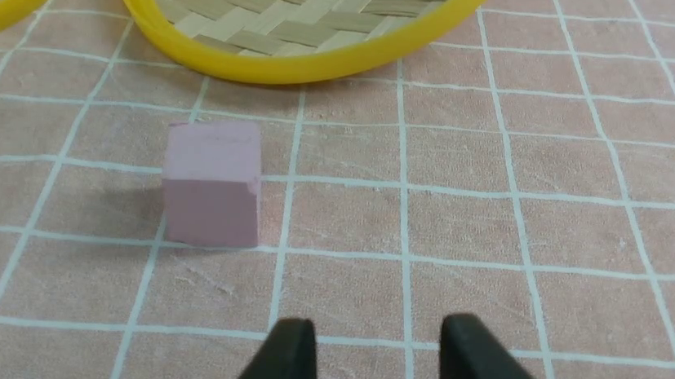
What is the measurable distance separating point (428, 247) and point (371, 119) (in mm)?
83

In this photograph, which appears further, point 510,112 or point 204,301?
point 510,112

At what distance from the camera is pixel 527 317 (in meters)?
0.27

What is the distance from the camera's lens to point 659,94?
379 millimetres

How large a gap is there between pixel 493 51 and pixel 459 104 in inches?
2.19

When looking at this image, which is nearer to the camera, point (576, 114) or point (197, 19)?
point (576, 114)

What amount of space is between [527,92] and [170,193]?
196 mm

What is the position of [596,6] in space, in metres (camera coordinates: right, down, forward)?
(0.155, -0.110, 0.443)

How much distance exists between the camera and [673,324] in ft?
0.89

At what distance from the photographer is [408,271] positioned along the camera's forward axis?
0.927 ft

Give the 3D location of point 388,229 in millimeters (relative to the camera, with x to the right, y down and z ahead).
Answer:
(21, 16, 298)

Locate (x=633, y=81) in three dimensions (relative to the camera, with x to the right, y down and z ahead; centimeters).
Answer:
(15.5, -5.6, 38.6)

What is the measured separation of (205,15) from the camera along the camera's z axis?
0.40 meters

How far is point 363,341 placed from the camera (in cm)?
25.9

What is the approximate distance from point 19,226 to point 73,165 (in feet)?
0.12

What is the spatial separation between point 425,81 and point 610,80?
0.323 ft

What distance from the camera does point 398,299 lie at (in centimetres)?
27.2

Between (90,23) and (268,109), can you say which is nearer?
(268,109)

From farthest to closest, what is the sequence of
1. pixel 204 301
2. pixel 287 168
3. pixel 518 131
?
1. pixel 518 131
2. pixel 287 168
3. pixel 204 301

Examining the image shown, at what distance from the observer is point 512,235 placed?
29.9cm

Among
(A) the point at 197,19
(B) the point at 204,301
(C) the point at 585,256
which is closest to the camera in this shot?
(B) the point at 204,301

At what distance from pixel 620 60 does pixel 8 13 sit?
12.75 inches

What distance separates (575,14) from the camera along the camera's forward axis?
43.3cm
